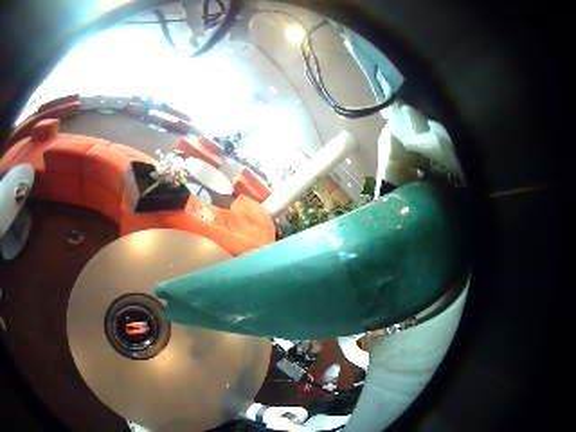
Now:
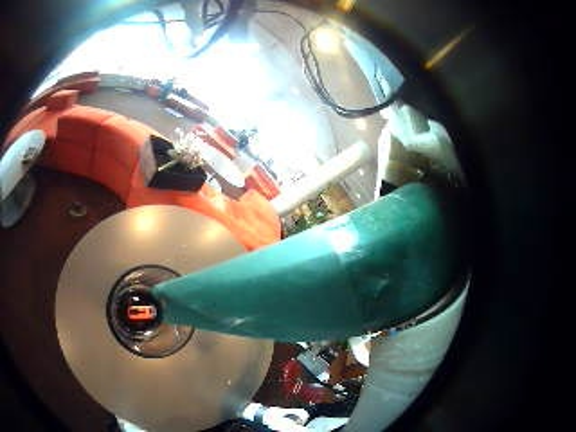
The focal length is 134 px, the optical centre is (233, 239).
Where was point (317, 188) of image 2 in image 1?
[308, 183]
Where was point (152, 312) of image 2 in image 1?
[146, 327]
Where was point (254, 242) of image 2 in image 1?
[248, 248]
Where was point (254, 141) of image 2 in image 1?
[240, 145]
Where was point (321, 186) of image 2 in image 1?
[311, 180]
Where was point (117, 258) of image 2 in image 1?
[114, 284]
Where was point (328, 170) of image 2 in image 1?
[316, 163]
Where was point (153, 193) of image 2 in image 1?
[142, 216]
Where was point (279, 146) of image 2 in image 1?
[265, 147]
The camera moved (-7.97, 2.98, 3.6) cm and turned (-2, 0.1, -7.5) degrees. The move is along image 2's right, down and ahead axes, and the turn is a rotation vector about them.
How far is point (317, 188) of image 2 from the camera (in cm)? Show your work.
Match in image 1: (308, 183)
Lens distortion: too large to triangulate
Estimated depth ≈ 263.9 cm
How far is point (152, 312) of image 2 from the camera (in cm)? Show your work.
Match in image 1: (146, 327)
Lens distortion: too large to triangulate
Estimated depth ≈ 24.7 cm
